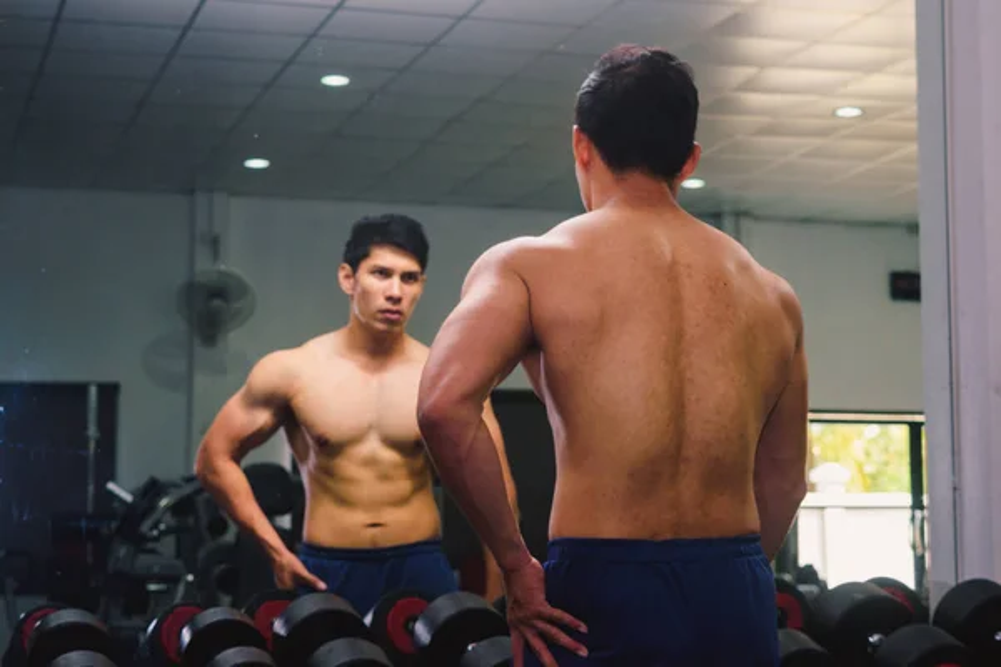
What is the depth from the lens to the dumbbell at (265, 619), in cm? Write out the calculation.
Edge pixels: (295, 593), (267, 647)
Actual size parallel to the image plane ≈ 15.5 cm
Size in the image = √((295 − 267)² + (647 − 593)²) = 61 px
Focal length ≈ 1430 px
Distance from the camera = focal length × actual size ÷ size in the image = 1430 × 15.5 ÷ 61 = 363.4 cm
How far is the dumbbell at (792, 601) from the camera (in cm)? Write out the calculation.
Edge pixels: (776, 577), (807, 631)
Actual size parallel to the image plane ≈ 16.4 cm
Size in the image = √((807 − 776)² + (631 − 577)²) = 62 px
Distance from the camera = focal length × actual size ÷ size in the image = 1430 × 16.4 ÷ 62 = 378.3 cm
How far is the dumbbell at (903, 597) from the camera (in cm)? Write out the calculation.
Edge pixels: (876, 576), (928, 621)
Actual size parallel to the image plane ≈ 18.5 cm
Size in the image = √((928 − 876)² + (621 − 576)²) = 69 px
Distance from the camera = focal length × actual size ÷ size in the image = 1430 × 18.5 ÷ 69 = 383.4 cm
